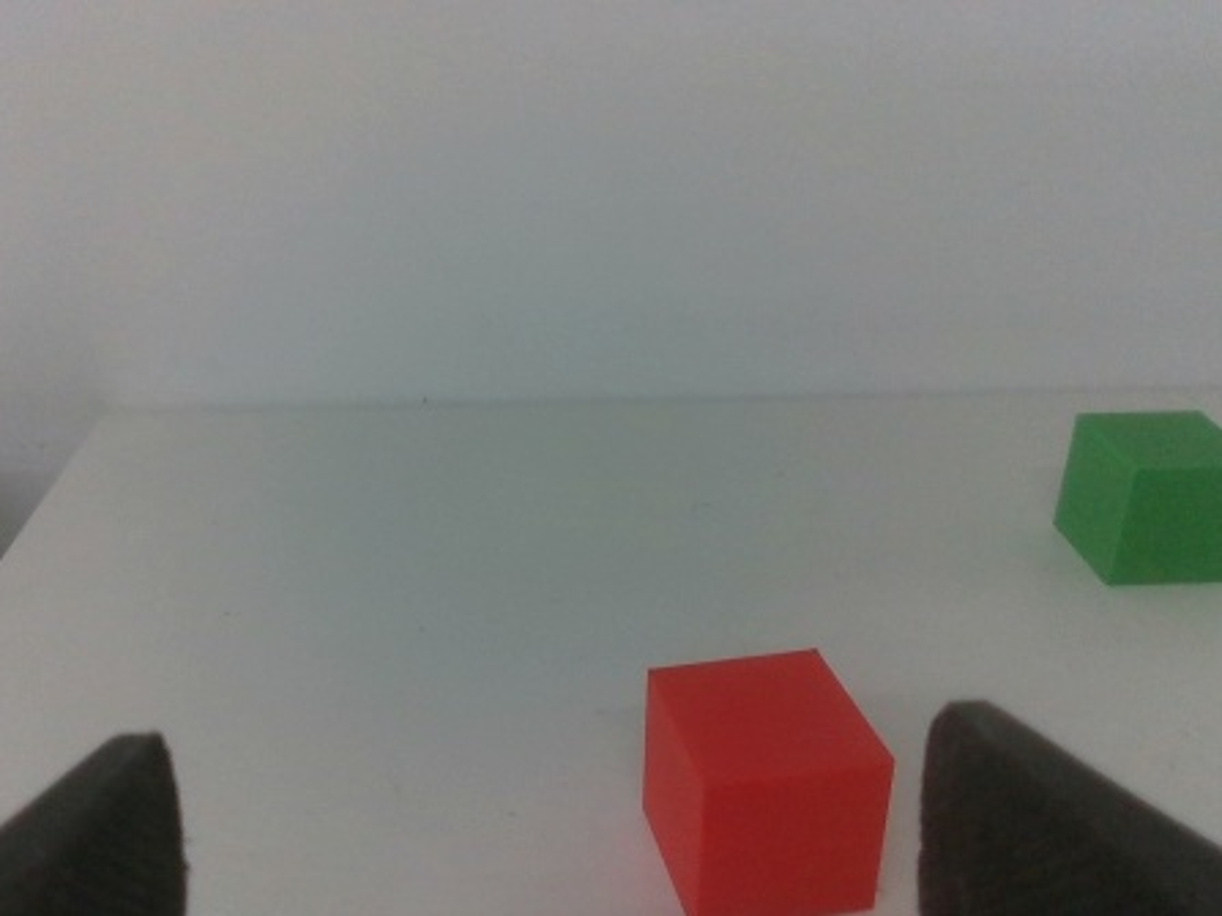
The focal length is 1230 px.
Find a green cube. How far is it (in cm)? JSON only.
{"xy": [1160, 490], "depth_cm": 47.0}
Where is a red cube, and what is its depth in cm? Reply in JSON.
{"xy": [772, 764], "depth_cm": 31.4}
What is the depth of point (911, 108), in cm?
60.7
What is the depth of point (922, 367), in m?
0.669
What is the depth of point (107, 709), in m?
0.430
